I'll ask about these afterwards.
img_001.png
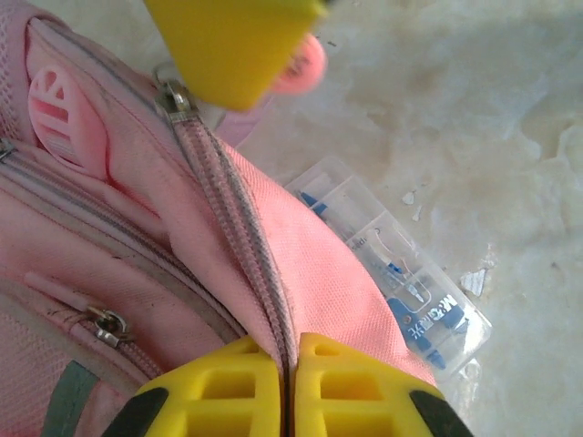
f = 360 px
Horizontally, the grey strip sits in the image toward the left.
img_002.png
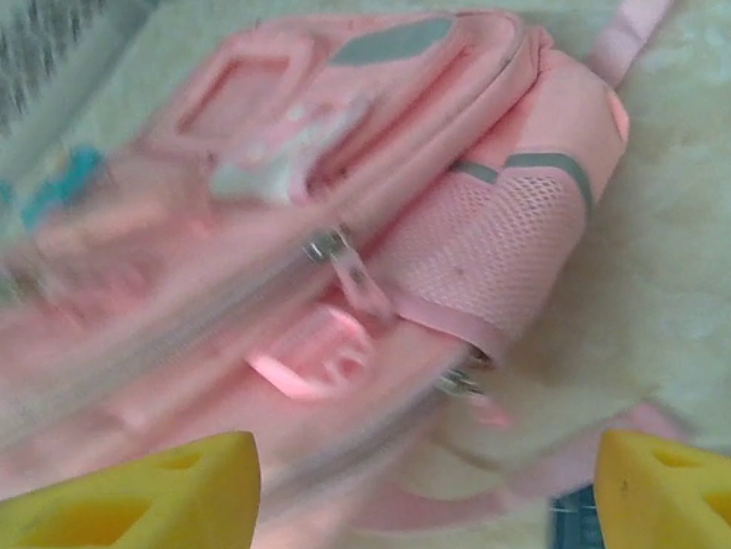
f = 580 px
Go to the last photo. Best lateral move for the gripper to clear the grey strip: left.
